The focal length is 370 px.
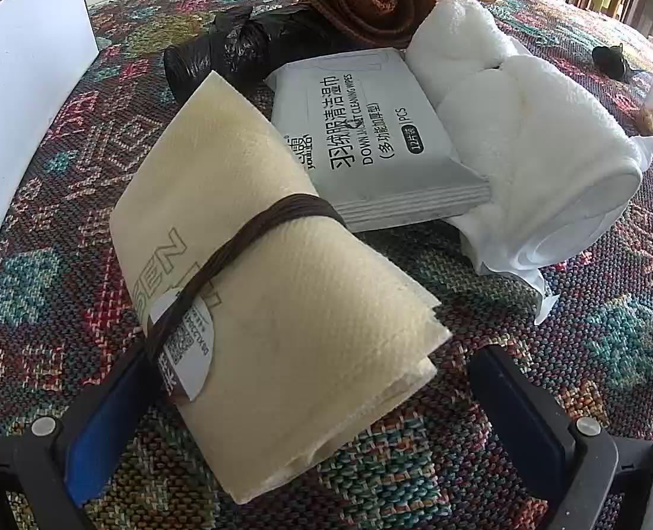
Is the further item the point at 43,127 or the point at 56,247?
the point at 43,127

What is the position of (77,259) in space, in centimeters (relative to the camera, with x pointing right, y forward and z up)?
(-10.5, 12.9, 0.1)

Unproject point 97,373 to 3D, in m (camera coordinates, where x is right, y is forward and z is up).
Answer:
(-0.079, 0.105, -0.039)

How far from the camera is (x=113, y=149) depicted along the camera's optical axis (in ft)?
0.547

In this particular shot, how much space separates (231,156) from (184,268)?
3.3 centimetres

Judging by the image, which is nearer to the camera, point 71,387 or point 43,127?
point 71,387

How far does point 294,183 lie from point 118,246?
0.214 feet

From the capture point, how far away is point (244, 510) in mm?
86

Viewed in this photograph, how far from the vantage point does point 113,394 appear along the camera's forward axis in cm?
7.7

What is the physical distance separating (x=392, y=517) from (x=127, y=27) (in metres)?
0.435

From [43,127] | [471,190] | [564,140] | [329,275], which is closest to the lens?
[329,275]

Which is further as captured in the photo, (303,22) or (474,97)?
(303,22)

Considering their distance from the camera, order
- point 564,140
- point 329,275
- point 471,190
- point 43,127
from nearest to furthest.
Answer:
1. point 329,275
2. point 564,140
3. point 471,190
4. point 43,127

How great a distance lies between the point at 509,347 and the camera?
11.7 cm

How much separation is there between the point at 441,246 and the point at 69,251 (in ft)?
0.516

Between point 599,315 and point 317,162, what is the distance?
0.435 feet

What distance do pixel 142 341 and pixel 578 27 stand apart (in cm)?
63.8

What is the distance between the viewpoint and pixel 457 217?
0.395 ft

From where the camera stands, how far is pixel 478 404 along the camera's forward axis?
0.345 ft

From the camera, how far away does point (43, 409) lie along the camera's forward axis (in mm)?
95

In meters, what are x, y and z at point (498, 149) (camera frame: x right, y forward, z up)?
(0.062, 0.116, 0.040)

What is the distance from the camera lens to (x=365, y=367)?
6.5 cm

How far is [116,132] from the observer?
17.5 centimetres
